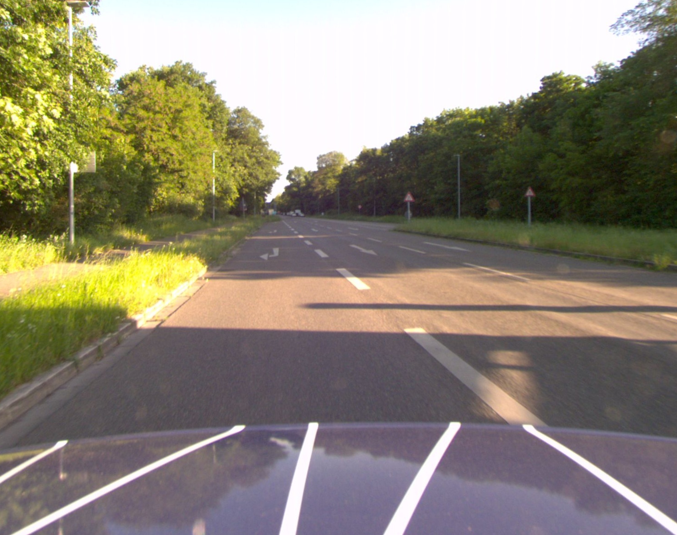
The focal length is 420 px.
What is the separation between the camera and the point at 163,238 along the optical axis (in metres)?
23.4

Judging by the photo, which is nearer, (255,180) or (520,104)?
(520,104)

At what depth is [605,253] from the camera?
39.4ft

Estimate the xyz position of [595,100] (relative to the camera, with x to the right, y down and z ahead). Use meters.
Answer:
(22.89, -14.96, 37.29)

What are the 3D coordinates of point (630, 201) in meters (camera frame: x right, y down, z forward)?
(19.87, -4.65, 29.61)

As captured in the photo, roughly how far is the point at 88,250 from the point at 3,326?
1006cm

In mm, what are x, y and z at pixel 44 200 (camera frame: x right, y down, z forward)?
(-9948, -2236, 13367)

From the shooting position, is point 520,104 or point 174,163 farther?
point 520,104

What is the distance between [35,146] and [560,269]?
49.0 feet

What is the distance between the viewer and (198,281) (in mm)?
10465

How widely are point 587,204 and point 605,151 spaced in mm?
4163

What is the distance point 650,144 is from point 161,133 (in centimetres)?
3798

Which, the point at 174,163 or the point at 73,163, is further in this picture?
the point at 174,163

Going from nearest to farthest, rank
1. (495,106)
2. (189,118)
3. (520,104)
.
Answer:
(189,118)
(520,104)
(495,106)

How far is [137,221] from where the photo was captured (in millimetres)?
24972

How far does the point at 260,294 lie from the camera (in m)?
8.78

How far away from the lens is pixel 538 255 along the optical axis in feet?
46.9

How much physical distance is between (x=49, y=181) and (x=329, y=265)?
937 centimetres

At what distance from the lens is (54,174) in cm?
1132

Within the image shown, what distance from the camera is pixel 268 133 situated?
66.3m

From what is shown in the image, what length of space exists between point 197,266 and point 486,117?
51.9 metres

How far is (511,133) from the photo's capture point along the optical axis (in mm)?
55889

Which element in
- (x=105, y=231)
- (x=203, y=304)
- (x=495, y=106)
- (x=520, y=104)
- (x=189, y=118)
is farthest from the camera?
(x=495, y=106)
